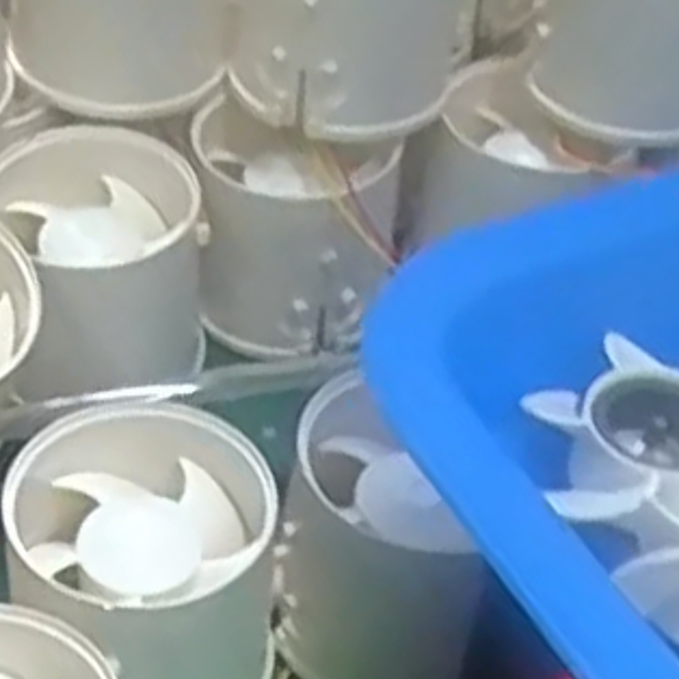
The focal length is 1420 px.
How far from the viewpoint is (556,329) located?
0.257 meters

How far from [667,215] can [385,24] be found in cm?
10.1

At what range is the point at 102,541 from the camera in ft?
0.900

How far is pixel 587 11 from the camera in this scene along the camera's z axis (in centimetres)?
35.8

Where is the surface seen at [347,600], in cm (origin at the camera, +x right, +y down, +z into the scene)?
(0.2, 5.3, 28.6)

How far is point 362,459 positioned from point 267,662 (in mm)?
47

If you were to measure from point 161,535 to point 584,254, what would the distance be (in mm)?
96

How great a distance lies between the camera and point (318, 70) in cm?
33.5

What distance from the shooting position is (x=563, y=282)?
259 mm

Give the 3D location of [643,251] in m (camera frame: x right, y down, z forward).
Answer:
(0.055, -0.015, 0.268)

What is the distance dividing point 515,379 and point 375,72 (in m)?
0.118

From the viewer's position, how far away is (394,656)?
0.287 metres

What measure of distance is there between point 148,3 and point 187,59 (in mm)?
19

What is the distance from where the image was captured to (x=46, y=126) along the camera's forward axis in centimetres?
34.6

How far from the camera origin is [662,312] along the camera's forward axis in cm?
26.9

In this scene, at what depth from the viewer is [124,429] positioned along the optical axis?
0.926 feet

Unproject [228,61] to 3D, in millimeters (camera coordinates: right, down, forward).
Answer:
(-28, -69, 364)

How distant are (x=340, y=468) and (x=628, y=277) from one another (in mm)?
68
